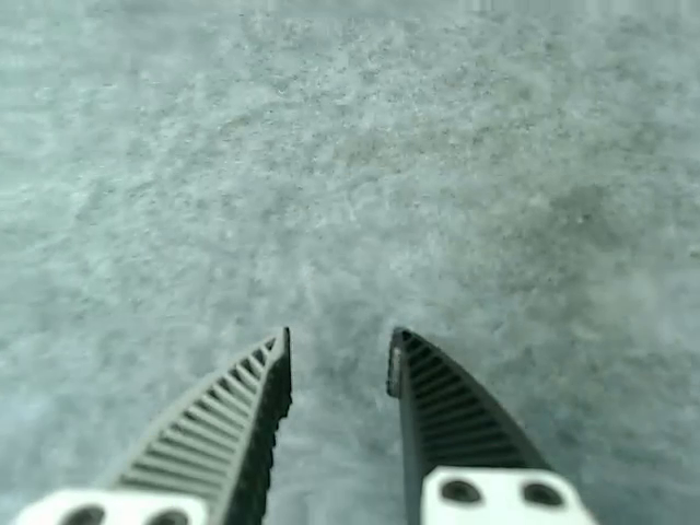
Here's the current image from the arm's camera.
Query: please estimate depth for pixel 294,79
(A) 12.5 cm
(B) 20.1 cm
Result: (B) 20.1 cm
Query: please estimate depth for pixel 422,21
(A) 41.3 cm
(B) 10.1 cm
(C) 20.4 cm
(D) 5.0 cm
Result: (C) 20.4 cm
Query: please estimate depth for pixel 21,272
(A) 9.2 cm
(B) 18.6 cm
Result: (B) 18.6 cm
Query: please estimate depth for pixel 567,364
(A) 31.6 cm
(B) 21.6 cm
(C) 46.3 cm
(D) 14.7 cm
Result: (D) 14.7 cm
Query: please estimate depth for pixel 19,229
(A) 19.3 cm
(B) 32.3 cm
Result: (A) 19.3 cm
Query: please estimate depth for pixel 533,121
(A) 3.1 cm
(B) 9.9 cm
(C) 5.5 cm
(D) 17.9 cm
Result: (D) 17.9 cm
